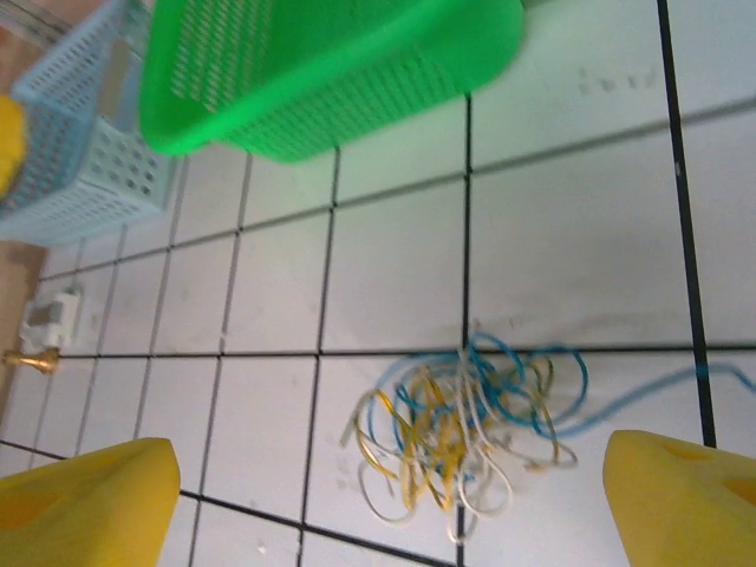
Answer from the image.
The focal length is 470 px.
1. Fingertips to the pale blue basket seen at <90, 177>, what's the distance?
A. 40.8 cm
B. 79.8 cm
A.
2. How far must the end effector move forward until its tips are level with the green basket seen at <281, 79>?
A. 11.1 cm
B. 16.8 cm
B.
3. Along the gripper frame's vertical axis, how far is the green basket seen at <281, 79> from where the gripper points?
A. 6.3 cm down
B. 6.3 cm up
B.
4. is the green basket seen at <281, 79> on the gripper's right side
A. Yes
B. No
B.
